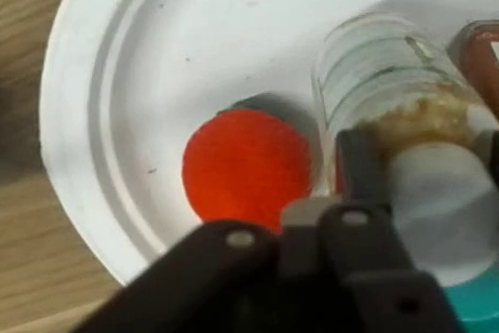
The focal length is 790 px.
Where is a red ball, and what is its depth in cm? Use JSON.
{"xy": [243, 167], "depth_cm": 25.0}
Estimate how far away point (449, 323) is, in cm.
9.4
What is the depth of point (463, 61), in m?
0.254
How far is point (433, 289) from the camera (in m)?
0.101
